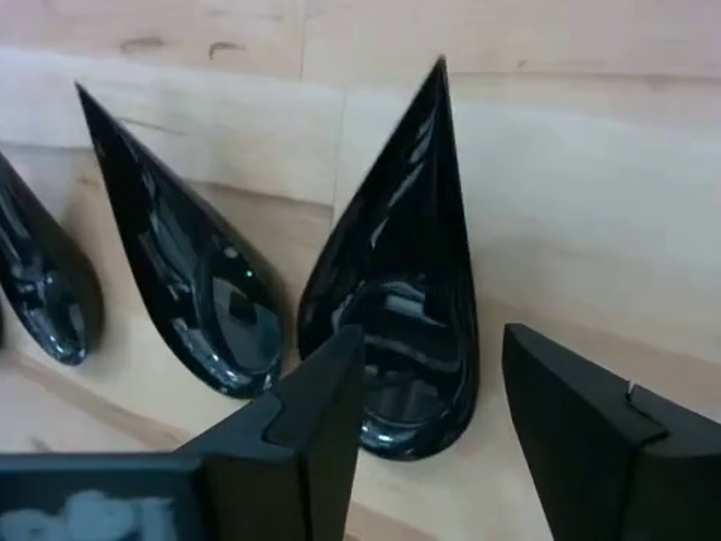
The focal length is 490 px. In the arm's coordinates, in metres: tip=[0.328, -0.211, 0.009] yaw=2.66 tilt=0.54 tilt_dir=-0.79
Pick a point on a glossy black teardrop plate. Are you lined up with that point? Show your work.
Glossy black teardrop plate: pixel (392, 283)
Spot straight below the gripper: (446, 349)
Error right in the image ≈ -0.012 m
Error up in the image ≈ 0.014 m
Image right, in the arm's axes = (cos(yaw), sin(yaw)) = (cos(2.66), sin(2.66)) = (-0.886, 0.463)
Image up, in the arm's axes = (-sin(yaw), cos(yaw)) = (-0.463, -0.886)
Move = error right × image right + error up × image up = -0.012 × (-0.886, 0.463) + 0.014 × (-0.463, -0.886) = (0.004, -0.018) m
New position = tip + move = (0.328, -0.211) + (0.004, -0.018) = (0.332, -0.229) m
Length of the move = √(0.004² + (-0.018)²) = 0.018 m
Lined up (within 0.02 m)? 0.018 < 0.02, so yes
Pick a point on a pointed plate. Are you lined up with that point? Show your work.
Pointed plate: pixel (206, 280)
Spot straight below the gripper: (446, 349)
Error right in the image ≈ -0.075 m
Error up in the image ≈ 0.007 m
Image right, in the arm's axes = (cos(yaw), sin(yaw)) = (cos(2.66), sin(2.66)) = (-0.886, 0.463)
Image up, in the arm's axes = (-sin(yaw), cos(yaw)) = (-0.463, -0.886)
Move = error right × image right + error up × image up = -0.075 × (-0.886, 0.463) + 0.007 × (-0.463, -0.886) = (0.063, -0.041) m
New position = tip + move = (0.328, -0.211) + (0.063, -0.041) = (0.391, -0.252) m
Length of the move = √(0.063² + (-0.041)²) = 0.075 m
Lined up (within 0.02 m)? 0.075 ≥ 0.02, so no
